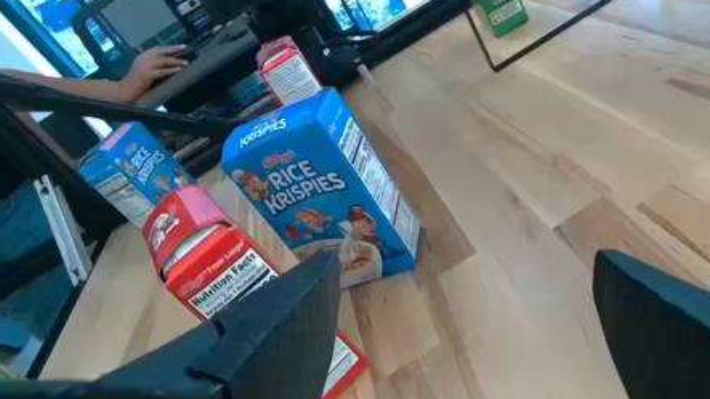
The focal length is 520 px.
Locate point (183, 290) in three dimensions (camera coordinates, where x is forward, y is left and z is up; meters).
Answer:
(0.243, 0.075, -0.040)

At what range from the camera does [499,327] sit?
0.270 m

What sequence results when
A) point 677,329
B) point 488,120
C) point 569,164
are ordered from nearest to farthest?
point 677,329 → point 569,164 → point 488,120

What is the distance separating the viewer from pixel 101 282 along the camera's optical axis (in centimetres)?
63.4

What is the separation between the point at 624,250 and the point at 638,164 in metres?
0.071

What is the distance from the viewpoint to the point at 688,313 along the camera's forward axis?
0.226ft

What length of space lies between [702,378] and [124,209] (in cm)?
57.8

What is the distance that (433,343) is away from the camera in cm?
28.7

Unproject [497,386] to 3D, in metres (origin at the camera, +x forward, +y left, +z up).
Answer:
(0.244, -0.069, -0.090)

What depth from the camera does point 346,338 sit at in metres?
0.328

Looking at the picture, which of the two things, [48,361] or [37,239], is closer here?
[48,361]

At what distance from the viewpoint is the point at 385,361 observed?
0.298 metres

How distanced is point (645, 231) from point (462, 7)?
0.532 m

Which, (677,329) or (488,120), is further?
(488,120)

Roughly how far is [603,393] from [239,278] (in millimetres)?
169

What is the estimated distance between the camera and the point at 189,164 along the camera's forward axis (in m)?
0.763

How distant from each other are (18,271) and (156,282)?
0.374 m

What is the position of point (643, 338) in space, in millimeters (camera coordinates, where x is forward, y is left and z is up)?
(80, -47, -23)

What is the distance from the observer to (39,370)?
0.545 m

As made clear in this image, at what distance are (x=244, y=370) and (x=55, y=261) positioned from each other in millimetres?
828

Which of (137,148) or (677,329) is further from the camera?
(137,148)

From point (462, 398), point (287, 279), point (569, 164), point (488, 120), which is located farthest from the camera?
point (488, 120)

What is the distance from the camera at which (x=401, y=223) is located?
34.4 cm
